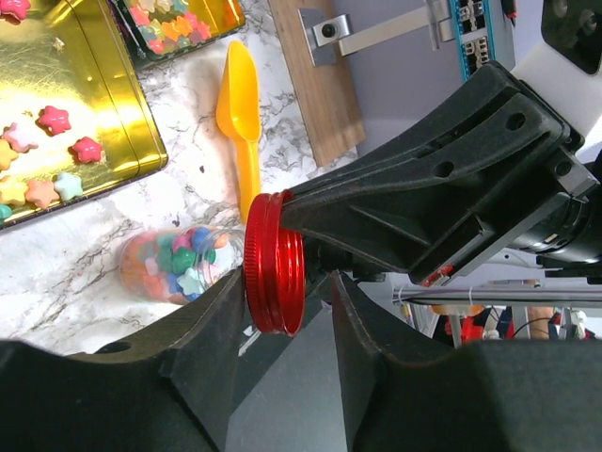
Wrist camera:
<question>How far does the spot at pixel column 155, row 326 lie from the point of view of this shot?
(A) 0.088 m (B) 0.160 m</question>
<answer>A</answer>
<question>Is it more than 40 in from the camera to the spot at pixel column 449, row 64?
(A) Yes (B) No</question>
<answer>B</answer>
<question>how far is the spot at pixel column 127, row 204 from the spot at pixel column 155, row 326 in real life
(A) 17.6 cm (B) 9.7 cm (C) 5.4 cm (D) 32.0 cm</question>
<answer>D</answer>
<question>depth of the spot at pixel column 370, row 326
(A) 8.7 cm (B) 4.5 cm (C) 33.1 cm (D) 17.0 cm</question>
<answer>A</answer>
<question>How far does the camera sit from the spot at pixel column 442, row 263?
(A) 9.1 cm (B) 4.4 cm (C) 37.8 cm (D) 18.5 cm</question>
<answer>D</answer>
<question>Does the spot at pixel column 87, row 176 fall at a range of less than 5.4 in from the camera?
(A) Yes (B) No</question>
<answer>B</answer>
